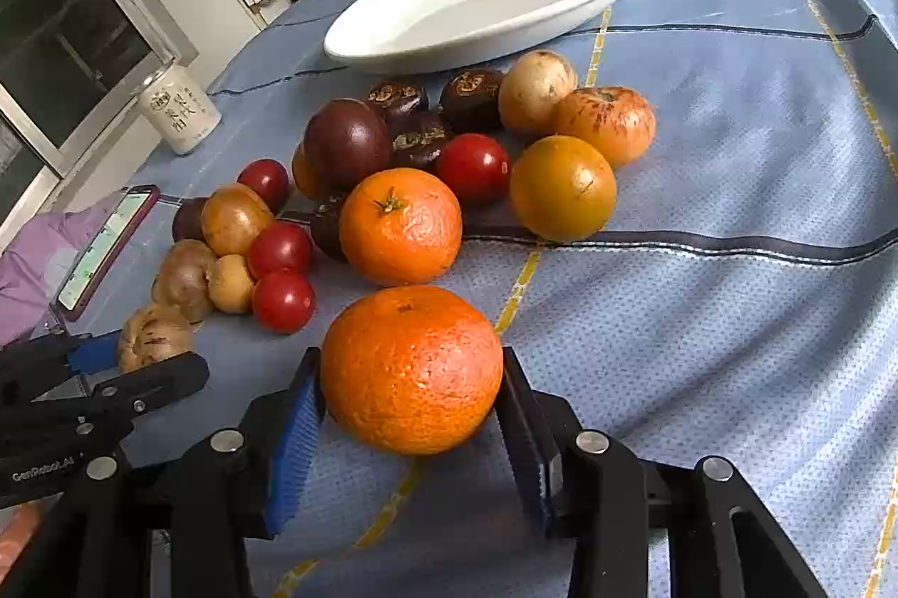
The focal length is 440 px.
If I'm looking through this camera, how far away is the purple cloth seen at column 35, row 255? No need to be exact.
68 centimetres
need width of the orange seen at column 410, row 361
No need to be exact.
4 centimetres
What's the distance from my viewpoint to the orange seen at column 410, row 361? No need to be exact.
10 centimetres
